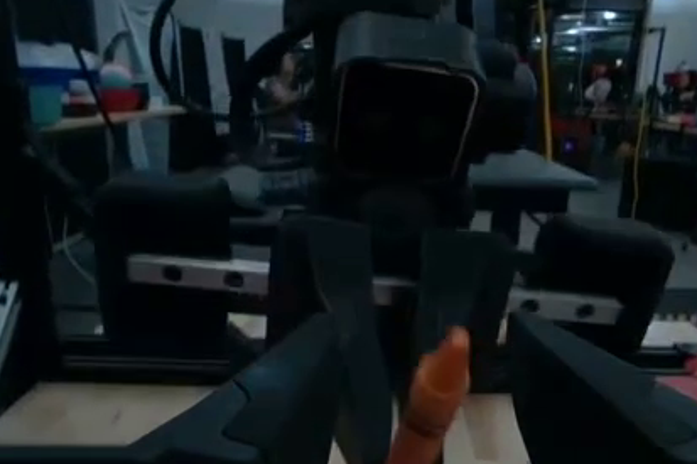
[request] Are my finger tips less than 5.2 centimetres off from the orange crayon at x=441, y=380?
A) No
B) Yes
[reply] B)
